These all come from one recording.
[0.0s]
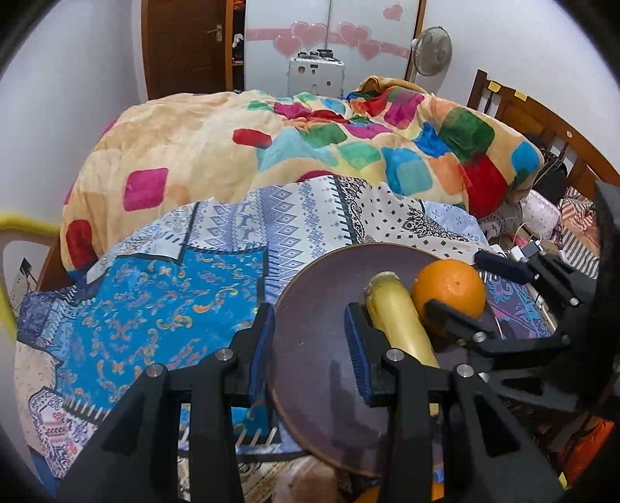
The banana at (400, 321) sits 14.7cm from the camera.
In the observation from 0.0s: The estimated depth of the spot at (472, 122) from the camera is 45.4cm.
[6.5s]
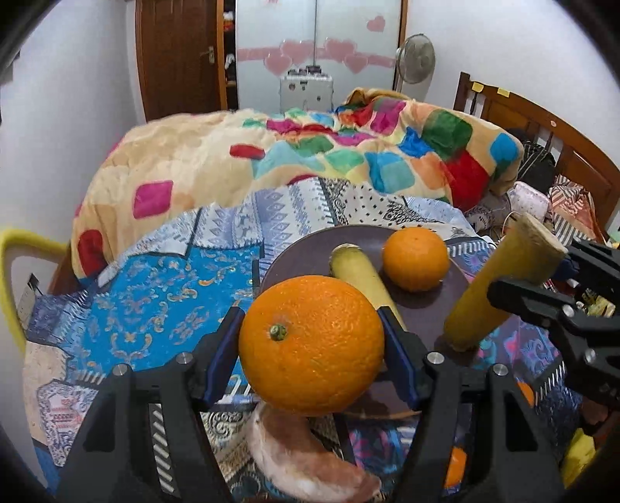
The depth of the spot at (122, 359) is 14.8cm.
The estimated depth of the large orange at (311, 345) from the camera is 8.2cm.
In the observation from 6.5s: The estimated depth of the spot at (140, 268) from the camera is 27.4cm.
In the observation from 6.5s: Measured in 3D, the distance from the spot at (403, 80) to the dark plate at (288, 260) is 177.8cm.
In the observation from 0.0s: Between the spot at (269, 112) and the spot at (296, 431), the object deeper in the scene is the spot at (269, 112).
